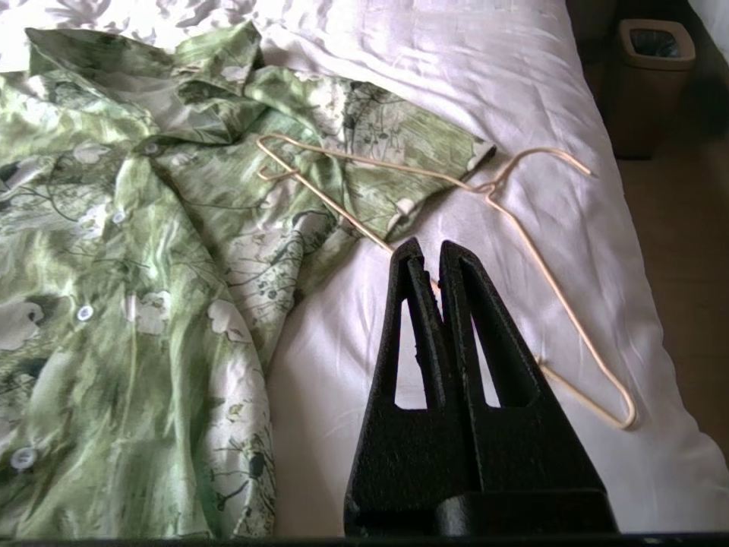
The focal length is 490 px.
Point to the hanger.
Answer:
[519,229]

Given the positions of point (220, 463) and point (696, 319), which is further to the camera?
point (696, 319)

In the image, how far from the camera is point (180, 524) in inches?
10.42

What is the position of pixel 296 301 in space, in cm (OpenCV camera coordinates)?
(-5.1, 2.2, 37.4)

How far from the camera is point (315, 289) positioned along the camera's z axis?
384mm

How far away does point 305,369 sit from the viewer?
33.9 cm

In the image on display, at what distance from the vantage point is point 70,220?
0.458 meters

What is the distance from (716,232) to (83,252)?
1345 millimetres

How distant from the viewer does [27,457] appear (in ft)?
1.008

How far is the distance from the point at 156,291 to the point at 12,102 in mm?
378

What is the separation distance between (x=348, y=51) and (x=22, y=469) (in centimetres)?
54.6

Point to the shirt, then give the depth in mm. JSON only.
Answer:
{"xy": [102, 251], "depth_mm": 422}

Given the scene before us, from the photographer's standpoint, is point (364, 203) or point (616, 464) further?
point (364, 203)

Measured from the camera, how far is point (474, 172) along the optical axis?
45.6 centimetres

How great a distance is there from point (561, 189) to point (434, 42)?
0.301 m

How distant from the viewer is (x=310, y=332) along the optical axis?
35.7cm

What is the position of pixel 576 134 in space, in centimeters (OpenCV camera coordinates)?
(22.2, -14.5, 49.4)

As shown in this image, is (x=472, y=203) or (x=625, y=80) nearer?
(x=472, y=203)

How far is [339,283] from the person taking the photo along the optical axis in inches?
15.24
